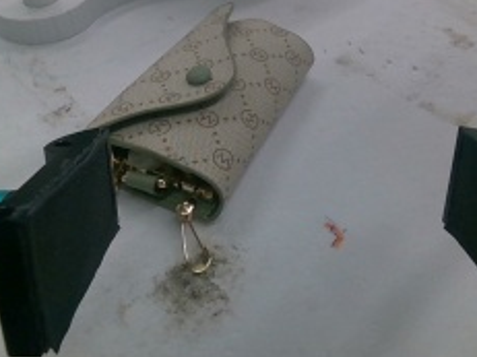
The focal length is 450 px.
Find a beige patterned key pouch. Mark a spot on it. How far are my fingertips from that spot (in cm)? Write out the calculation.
Where the fingertips would meet: pixel (280, 178), depth ≈ 11.4 cm
Beige patterned key pouch: pixel (191, 118), depth ≈ 17.3 cm
Forward = object depth - fingertip depth = 17.3 - 11.4 = 5.9 cm
Right of the fingertips ≈ -2.9 cm
Down from the fingertips ≈ -1.9 cm
Total distance = √(forward² + right² + down²) = √(5.9² + (-2.9)² + (-1.9)²) = 6.8 cm
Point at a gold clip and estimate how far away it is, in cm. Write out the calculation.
Position in the image: (184, 207)
Opposite edges: (180, 205), (202, 271)
Size in the image = √((202 - 180)² + (271 - 205)²) = 70 px
Real size ≈ 2.6 cm
Depth = focal length × real size / size in the image = 450 × 2.6 / 70 = 16.7 cm
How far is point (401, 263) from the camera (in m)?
0.161
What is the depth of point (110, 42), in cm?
25.5
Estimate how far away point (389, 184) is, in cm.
18.6
